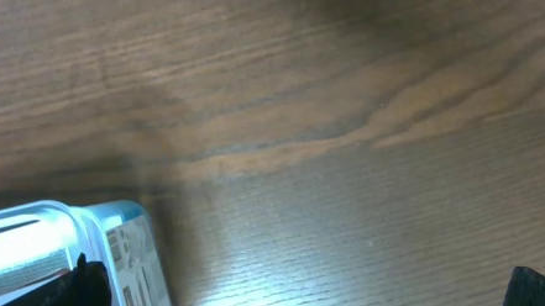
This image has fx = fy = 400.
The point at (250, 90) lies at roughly 275 millimetres from the camera.
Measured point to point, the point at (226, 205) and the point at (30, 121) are 152 millimetres apart.
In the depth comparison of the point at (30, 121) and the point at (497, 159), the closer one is the point at (497, 159).
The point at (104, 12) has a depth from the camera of 288 millimetres.
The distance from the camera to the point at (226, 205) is 278 millimetres.
